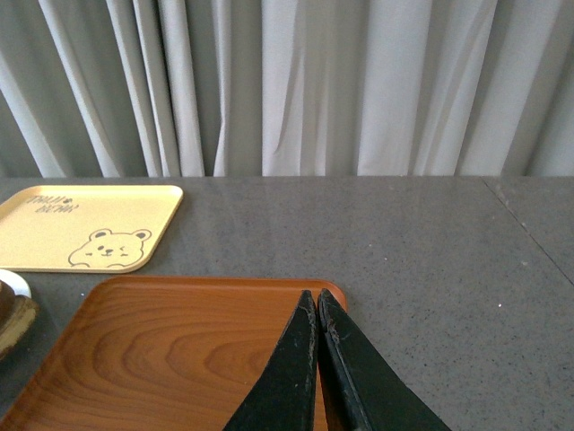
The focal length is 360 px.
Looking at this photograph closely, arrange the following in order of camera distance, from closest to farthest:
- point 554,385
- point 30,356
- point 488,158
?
point 554,385 < point 30,356 < point 488,158

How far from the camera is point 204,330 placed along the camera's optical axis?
0.390 m

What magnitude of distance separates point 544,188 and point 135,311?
0.715 meters

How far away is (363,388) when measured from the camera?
0.064 meters

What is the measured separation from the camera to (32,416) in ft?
1.028

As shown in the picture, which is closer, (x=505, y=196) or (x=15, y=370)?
(x=15, y=370)

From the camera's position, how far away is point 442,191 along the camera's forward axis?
0.643 meters

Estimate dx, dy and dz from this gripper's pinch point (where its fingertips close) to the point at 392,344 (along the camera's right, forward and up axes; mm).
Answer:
(102, 273, -108)

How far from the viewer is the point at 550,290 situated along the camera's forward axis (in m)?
0.433

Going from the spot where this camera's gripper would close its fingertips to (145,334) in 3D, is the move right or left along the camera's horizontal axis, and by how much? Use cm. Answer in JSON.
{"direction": "left", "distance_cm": 16.2}

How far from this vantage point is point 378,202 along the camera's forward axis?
614mm

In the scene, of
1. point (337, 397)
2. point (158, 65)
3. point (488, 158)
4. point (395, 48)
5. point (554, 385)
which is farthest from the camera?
point (488, 158)

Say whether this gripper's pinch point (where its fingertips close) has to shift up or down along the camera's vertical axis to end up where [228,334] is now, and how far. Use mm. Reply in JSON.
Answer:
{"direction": "down", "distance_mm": 101}

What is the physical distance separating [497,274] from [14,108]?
833mm

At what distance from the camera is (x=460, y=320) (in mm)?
398

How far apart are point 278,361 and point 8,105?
0.821 metres

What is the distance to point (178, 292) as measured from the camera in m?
0.441

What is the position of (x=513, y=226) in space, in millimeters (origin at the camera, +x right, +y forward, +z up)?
(349, 546, -10)

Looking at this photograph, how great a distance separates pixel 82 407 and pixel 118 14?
0.537 meters

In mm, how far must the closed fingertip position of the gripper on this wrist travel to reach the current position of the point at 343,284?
359

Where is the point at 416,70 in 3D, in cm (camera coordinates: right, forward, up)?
(20.1, 55.2, 23.2)

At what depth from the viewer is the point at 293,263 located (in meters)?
0.484

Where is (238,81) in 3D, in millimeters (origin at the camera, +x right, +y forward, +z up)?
(-84, 611, 238)

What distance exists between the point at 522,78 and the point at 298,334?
0.660m

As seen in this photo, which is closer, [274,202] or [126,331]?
[126,331]

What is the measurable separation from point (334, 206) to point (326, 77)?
0.707ft

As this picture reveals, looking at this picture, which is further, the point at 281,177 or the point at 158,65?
the point at 281,177
